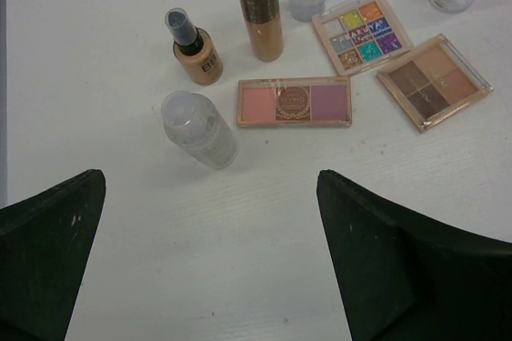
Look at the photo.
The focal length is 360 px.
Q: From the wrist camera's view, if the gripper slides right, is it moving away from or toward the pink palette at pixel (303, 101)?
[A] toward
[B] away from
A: [A] toward
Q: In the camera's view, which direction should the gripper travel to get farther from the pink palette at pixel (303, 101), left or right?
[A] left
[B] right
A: [A] left
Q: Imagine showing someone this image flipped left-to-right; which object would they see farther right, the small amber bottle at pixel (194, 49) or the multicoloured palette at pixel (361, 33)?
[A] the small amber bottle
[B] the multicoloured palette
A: [A] the small amber bottle
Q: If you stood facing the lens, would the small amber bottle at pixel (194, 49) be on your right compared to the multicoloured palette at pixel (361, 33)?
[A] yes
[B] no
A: [A] yes
